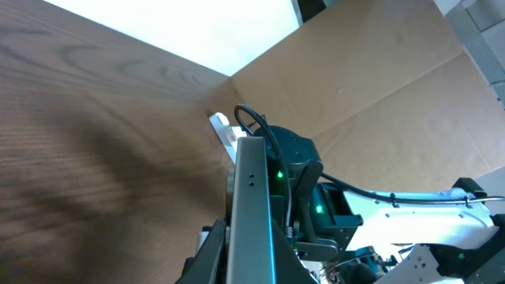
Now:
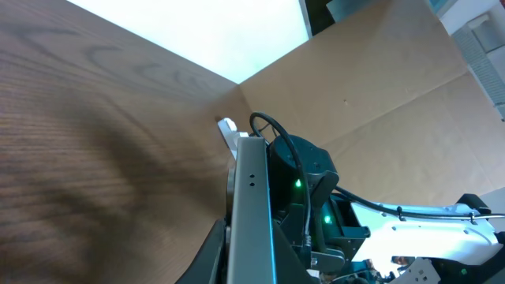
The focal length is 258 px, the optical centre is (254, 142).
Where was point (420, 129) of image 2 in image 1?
[416, 114]
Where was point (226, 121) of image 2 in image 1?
[217, 115]
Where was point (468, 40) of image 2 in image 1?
[462, 19]
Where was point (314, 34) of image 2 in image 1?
[305, 21]
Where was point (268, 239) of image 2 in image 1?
on the gripper
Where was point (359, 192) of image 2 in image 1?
[354, 180]
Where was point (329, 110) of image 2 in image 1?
[323, 98]
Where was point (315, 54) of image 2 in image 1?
[306, 41]
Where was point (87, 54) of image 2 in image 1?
[62, 54]
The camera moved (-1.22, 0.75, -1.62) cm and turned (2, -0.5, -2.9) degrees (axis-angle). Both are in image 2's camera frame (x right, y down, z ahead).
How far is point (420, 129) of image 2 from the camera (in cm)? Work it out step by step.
In image 1: (416, 114)
Lens distortion: small
Corrected for the turn = (416, 114) rotated by (-2, 0.5, 2.9) degrees = (420, 131)
Parallax in y = 131 - 129 = 2 px, too small to triangulate
Estimated depth: about 92.2 cm
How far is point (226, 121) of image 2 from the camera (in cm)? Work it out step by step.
In image 1: (217, 115)
Lens distortion: small
Corrected for the turn = (217, 115) rotated by (-2, 0.5, 2.9) degrees = (221, 122)
Parallax in x = 221 - 226 = -5 px, too small to triangulate
Estimated depth: about 72.3 cm
